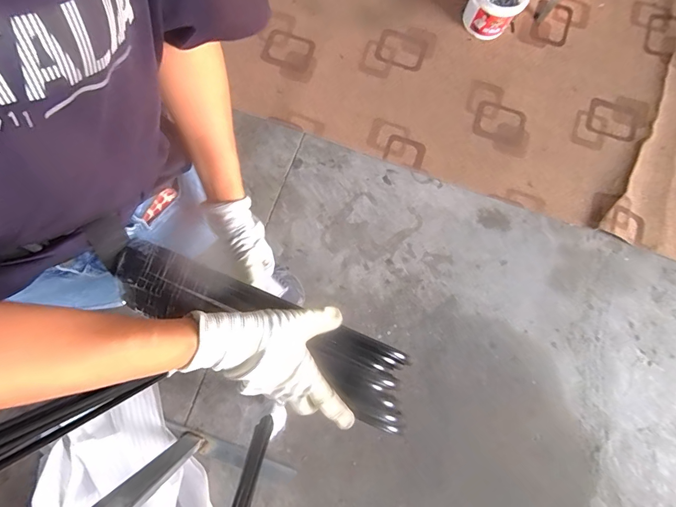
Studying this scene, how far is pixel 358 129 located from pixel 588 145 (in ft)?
2.604

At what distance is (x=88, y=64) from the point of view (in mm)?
195

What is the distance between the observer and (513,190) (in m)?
1.350

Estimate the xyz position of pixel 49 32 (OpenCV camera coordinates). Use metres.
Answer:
(-0.133, -0.102, 0.171)

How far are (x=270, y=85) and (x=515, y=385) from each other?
4.185ft

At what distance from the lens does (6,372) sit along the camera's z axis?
231 millimetres

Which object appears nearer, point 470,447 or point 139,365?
point 139,365

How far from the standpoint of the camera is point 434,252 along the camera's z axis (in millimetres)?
1304

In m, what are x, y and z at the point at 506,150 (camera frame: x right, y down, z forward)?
(0.582, -0.358, 1.371)

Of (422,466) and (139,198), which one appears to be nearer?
(139,198)

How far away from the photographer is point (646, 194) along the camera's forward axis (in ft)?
4.382

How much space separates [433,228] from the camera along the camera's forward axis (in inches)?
52.19

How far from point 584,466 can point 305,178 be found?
123.4cm

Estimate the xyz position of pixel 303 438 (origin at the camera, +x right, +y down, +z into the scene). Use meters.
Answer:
(-0.109, 0.572, 1.194)

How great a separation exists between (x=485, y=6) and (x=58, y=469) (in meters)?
1.910

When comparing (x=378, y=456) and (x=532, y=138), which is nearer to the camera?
(x=378, y=456)

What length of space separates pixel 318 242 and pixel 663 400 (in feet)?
3.858

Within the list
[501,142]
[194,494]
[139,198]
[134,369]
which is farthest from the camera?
[501,142]

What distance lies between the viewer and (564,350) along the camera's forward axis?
49.64 inches

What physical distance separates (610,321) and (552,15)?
1.119 m

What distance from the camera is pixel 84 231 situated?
0.334 m

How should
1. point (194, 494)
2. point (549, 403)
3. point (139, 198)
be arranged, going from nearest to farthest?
point (139, 198)
point (194, 494)
point (549, 403)

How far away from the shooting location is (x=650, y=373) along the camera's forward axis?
1260 mm
